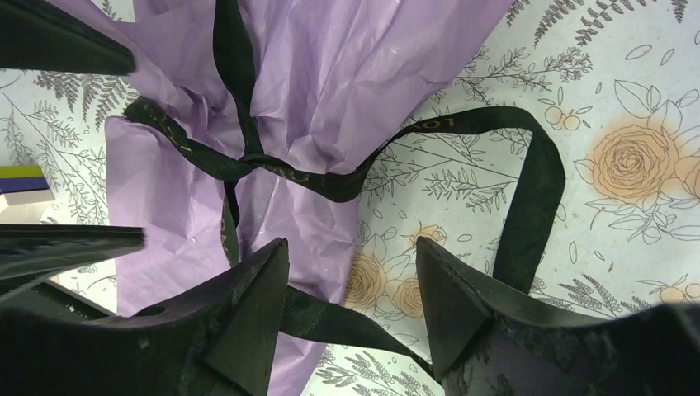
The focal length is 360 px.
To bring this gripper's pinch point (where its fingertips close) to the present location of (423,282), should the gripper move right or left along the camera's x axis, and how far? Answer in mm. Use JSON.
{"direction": "right", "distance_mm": 28}

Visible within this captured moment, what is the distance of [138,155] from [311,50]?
111mm

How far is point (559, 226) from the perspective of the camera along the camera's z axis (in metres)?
0.203

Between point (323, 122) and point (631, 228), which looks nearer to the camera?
point (323, 122)

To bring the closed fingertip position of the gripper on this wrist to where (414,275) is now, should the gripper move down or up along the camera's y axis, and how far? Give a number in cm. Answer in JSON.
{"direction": "down", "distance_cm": 2.8}

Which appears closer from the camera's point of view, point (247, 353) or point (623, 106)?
point (247, 353)

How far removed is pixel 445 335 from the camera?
104 millimetres

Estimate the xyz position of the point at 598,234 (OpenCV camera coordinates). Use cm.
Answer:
(13.8, 1.8, 19.9)

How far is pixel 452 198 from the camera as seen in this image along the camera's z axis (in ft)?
0.702

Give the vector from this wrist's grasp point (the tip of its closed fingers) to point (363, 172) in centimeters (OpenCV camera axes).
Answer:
(0.6, -3.3, 2.9)

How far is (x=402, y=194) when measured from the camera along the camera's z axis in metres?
0.220

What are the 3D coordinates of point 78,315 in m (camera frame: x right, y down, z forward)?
(-0.224, 0.093, 0.288)

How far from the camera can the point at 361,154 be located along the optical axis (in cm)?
16.3

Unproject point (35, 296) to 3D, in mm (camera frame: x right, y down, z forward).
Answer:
(-265, 79, 295)

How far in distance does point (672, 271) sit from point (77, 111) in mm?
402

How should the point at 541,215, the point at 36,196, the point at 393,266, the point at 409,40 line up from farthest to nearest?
the point at 36,196, the point at 393,266, the point at 541,215, the point at 409,40

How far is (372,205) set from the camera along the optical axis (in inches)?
8.84

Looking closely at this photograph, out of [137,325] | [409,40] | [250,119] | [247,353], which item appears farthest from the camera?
[250,119]

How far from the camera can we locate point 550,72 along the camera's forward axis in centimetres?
19.4

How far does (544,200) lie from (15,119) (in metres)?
0.386

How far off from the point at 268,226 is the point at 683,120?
0.734ft

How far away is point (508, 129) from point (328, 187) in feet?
0.364

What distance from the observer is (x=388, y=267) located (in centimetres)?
22.8

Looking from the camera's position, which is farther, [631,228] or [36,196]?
[36,196]

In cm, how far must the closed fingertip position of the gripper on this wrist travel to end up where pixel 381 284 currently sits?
9.0

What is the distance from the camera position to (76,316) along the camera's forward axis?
0.288 meters

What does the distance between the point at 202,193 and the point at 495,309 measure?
0.188 m
